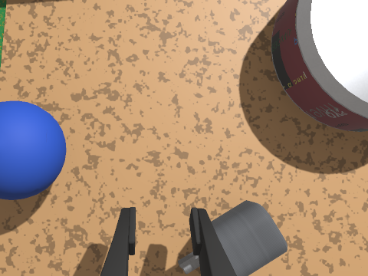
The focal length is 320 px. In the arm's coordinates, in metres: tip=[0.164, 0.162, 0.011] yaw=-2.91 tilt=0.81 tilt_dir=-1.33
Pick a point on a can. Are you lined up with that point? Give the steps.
Can: at (336, 60)
Spot straight below the gripper: (159, 206)
Gap right in the image: about 0.070 m
Gap up in the image: about 0.064 m
Image right, in the arm's axes = (cos(yaw), sin(yaw)) = (cos(-2.91), sin(-2.91)) = (-0.973, -0.230)
Image up, in the arm's axes = (-sin(yaw), cos(yaw)) = (0.230, -0.973)
Move = gap right * image right + gap up * image up = 0.070 * (-0.973, -0.230) + 0.064 * (0.230, -0.973) = (-0.053, -0.078) m
Goal = tip + move = (0.164, 0.162) + (-0.053, -0.078) = (0.111, 0.084) m
Distance to move = sqrt((-0.053)^2 + (-0.078)^2) = 0.094 m
Lined up (within 0.02 m)? 0.094 >= 0.02, so no
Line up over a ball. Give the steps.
Ball: at (12, 150)
Spot straight below the gripper: (159, 206)
Gap right in the image: about -0.057 m
Gap up in the image: about 0.024 m
Image right, in the arm's axes = (cos(yaw), sin(yaw)) = (cos(-2.91), sin(-2.91)) = (-0.973, -0.230)
Image up, in the arm's axes = (-sin(yaw), cos(yaw)) = (0.230, -0.973)
Move = gap right * image right + gap up * image up = -0.057 * (-0.973, -0.230) + 0.024 * (0.230, -0.973) = (0.061, -0.010) m
Goal = tip + move = (0.164, 0.162) + (0.061, -0.010) = (0.225, 0.152) m
Distance to move = sqrt(0.061^2 + (-0.010)^2) = 0.062 m
Lined up before the move (within 0.02 m)? 0.062 >= 0.02, so no
